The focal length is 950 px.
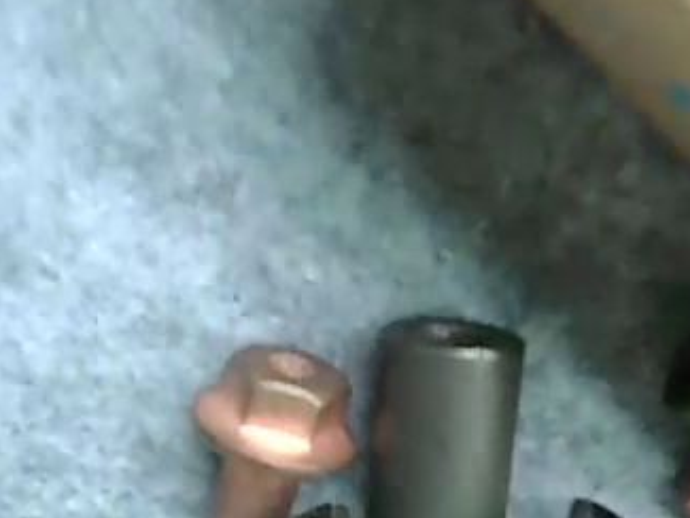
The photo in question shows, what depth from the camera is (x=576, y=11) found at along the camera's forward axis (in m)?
0.096

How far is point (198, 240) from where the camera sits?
12.1 centimetres

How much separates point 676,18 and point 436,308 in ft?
0.184

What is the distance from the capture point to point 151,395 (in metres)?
0.125

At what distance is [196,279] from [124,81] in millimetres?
25

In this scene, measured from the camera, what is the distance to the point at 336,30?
115 mm

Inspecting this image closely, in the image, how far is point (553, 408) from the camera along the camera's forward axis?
0.396 ft

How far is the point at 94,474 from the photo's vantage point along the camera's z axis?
127 mm

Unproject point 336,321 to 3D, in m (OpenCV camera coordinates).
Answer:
(-0.001, 0.008, 0.121)

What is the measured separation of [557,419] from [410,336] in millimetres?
25

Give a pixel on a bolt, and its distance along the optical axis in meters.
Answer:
(270,419), 0.110 meters

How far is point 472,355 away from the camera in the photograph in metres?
0.105

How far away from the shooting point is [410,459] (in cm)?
10.9

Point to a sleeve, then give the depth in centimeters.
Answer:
[442, 446], 10.8 centimeters

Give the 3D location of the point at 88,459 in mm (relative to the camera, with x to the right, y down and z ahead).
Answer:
(-34, 26, 127)
